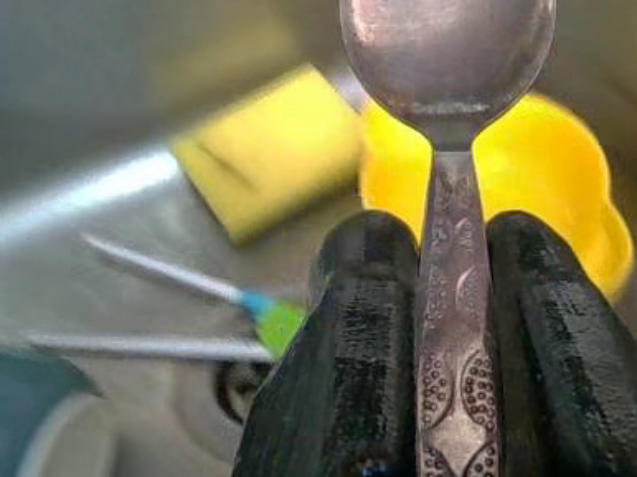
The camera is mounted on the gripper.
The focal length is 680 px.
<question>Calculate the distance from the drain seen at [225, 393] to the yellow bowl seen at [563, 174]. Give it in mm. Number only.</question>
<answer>177</answer>
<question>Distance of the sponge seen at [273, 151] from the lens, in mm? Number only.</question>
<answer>343</answer>
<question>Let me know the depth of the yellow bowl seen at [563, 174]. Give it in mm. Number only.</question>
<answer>276</answer>
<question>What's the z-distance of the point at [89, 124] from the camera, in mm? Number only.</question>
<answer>337</answer>
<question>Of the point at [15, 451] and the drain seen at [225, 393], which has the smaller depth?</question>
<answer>point at [15, 451]</answer>
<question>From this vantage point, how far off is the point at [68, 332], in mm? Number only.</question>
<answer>330</answer>
